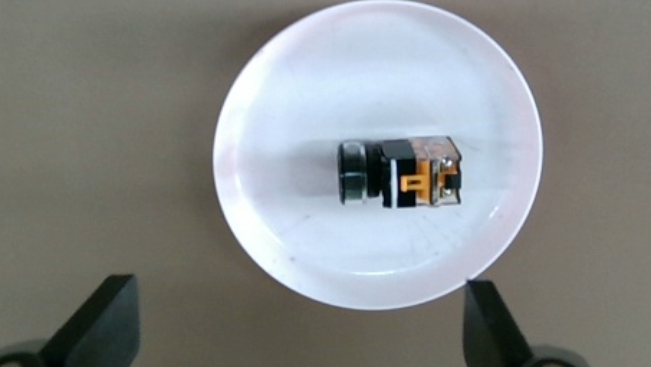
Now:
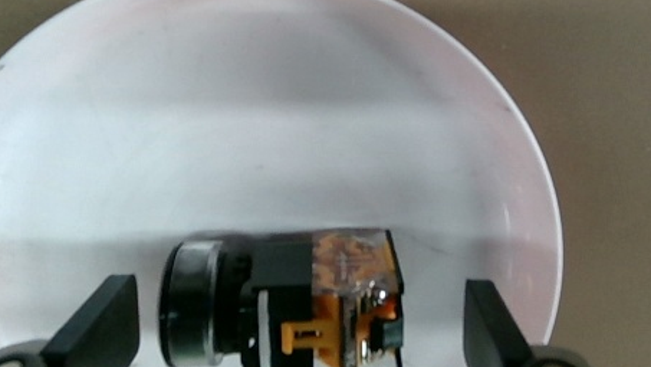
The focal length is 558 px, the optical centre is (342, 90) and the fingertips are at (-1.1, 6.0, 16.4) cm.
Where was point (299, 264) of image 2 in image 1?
[406, 149]
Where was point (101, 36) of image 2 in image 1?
[299, 39]
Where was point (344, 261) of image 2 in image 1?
[427, 149]
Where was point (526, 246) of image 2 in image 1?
[523, 146]
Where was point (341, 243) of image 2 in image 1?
[424, 142]
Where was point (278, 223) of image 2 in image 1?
[388, 134]
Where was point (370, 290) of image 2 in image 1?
[444, 159]
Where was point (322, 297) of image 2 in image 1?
[420, 162]
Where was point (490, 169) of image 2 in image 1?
[503, 103]
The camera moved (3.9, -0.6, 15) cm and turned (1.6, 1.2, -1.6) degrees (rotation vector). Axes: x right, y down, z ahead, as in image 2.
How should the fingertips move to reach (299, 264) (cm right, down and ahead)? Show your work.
Match in image 1: (406, 149)
Lens distortion: small
Without the rotation = (406, 149) rotated by (-1.6, -1.2, 1.6) degrees = (392, 166)
Parallax in y = 166 - 264 = -98 px
Pixels from centre = 166 - 90 = 76 px
Depth = (focal length * move down - pixels from centre * move ahead) / parallax = (558 * (-0.6) - 76 * 15) / (-98) = (-334.8 - 1140) / (-98) = -1474.8 / (-98) = 15.0 cm
Right of the camera = (x - centre x) * depth / focal length = (299 - 342) * 15.0 / 558 = -1.2 cm
Down from the camera = (y - centre y) * depth / focal length = (264 - 90) * 15.0 / 558 = 4.7 cm
From the fingertips = (right, down, depth) - fingertips = (-1.2, 4.7, 15.0) - (-1.1, 6.0, 16.4) = (-0.1, -1.3, -1.4) cm
If I closed now, would that point be between the fingertips? maybe
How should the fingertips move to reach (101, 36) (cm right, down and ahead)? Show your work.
Match in image 1: (299, 39)
Lens distortion: small
Without the rotation = (299, 39) rotated by (-1.6, -1.2, 1.6) degrees = (289, 53)
Parallax in x = 289 - 101 = 188 px
Pixels from centre = 289 - 342 = -53 px
Depth = (focal length * move right - pixels from centre * move ahead) / parallax = (558 * 3.9 - (-53) * 15) / 188 = (2176.2 - (-795)) / 188 = 2971.2 / 188 = 15.8 cm
Right of the camera = (x - centre x) * depth / focal length = (101 - 342) * 15.8 / 558 = -6.8 cm
Down from the camera = (y - centre y) * depth / focal length = (36 - 90) * 15.8 / 558 = -1.5 cm
From the fingertips = (right, down, depth) - fingertips = (-6.8, -1.5, 15.8) - (-1.1, 6.0, 16.4) = (-5.7, -7.5, -0.6) cm
If I closed now, would that point be between the fingertips? no
